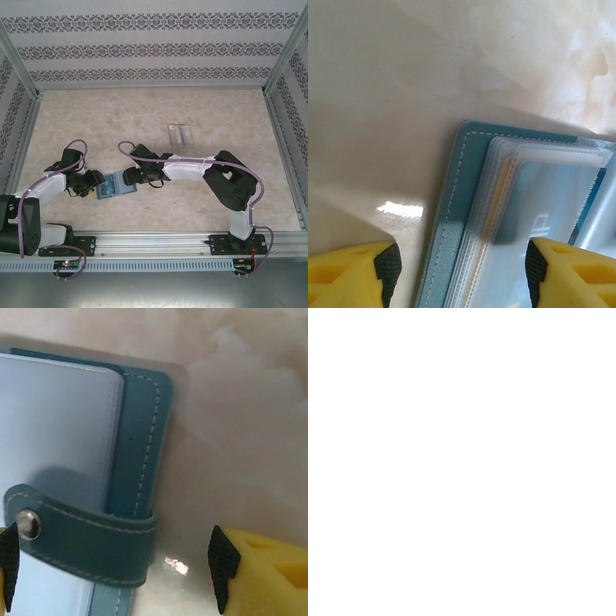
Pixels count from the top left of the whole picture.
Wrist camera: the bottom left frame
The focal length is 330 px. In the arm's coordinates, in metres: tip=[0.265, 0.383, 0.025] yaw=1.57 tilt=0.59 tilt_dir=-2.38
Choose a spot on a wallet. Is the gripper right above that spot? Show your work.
Wallet: pixel (140, 426)
Where the gripper would land: (113, 543)
Offset right in the picture ~ 0.005 m
Offset up in the picture ~ 0.034 m
Picture right, in the arm's axes = (cos(yaw), sin(yaw)) = (cos(1.57), sin(1.57)) = (0.001, 1.000)
Picture up, in the arm's axes = (-sin(yaw), cos(yaw)) = (-1.000, 0.001)
Move = offset right * picture right + offset up * picture up = 0.005 * (0.001, 1.000) + 0.034 * (-1.000, 0.001) = (-0.034, 0.005) m
Goal = tip + move = (0.265, 0.383) + (-0.034, 0.005) = (0.231, 0.388) m
Distance to move = sqrt((-0.034)**2 + 0.005**2) = 0.034 m
Lined up (within 0.02 m)? 0.034 >= 0.02, so no
